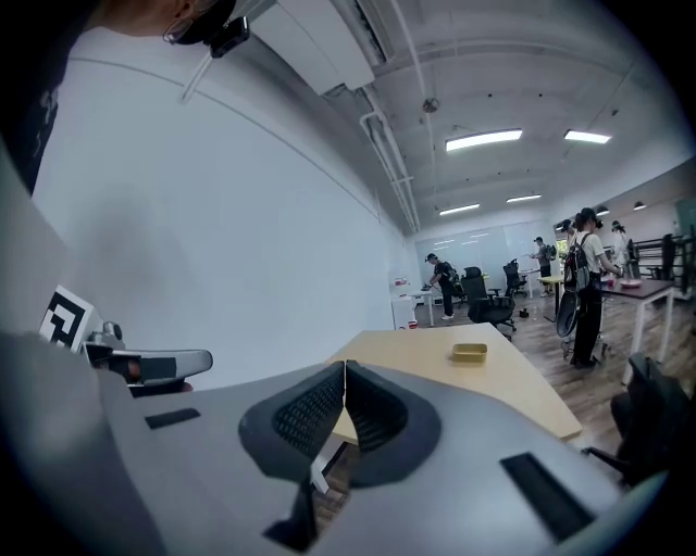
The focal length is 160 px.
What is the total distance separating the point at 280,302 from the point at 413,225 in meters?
4.677

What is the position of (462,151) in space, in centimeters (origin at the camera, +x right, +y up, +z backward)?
(239.8, 267.8, -248.6)

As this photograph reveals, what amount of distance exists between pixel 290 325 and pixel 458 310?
454.5cm

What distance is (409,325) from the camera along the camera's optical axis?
6.711ft

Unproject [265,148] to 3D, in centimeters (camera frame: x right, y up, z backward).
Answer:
(-43.5, 69.9, -68.1)

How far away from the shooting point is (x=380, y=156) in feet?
5.807

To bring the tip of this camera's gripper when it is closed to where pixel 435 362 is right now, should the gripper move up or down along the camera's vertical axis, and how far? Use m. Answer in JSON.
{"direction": "down", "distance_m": 0.331}

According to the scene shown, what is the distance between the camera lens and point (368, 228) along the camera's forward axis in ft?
6.371

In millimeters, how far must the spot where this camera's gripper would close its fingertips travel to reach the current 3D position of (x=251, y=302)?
591

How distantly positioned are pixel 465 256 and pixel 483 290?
3.044 meters

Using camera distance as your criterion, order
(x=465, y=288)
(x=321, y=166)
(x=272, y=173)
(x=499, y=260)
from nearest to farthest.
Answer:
(x=272, y=173) → (x=321, y=166) → (x=465, y=288) → (x=499, y=260)

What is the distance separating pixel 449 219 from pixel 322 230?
17.051 feet

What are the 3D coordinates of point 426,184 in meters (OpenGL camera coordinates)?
(2.160, 2.615, -3.868)

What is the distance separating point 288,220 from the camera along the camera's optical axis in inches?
31.60

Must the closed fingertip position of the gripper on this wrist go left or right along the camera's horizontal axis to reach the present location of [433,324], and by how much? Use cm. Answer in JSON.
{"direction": "right", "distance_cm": 180.7}

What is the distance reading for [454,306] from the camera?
430.1 cm

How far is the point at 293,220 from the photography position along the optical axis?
832mm

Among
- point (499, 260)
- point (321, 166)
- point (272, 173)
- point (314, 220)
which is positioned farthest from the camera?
point (499, 260)

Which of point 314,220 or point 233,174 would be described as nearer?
point 233,174

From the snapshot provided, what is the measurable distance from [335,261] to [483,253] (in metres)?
5.278

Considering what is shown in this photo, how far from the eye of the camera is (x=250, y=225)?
603 millimetres

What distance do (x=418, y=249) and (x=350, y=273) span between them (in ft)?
14.379

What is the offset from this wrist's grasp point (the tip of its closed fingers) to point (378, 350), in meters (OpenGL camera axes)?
(0.195, -0.375, -0.830)

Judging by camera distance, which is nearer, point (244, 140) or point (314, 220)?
point (244, 140)

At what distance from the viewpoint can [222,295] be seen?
0.476 m

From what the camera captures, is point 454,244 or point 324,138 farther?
point 454,244

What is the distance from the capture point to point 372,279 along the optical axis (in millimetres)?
1791
